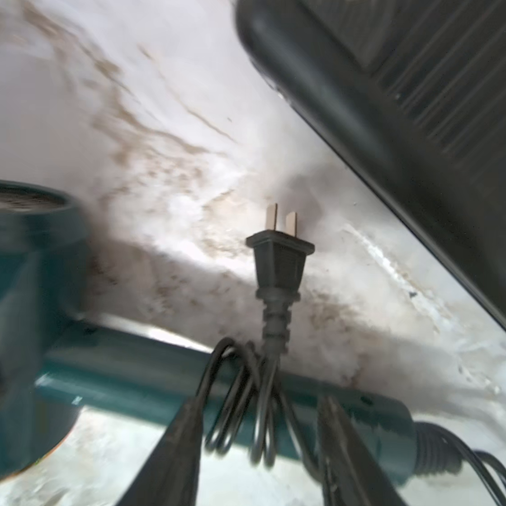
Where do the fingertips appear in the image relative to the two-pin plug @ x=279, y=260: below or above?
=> Below
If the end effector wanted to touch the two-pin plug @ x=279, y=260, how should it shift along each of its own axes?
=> Right: 0.7 centimeters, then up: 2.6 centimeters, then forward: 4.4 centimeters
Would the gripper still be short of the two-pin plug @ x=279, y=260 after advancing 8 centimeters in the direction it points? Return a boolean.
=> False
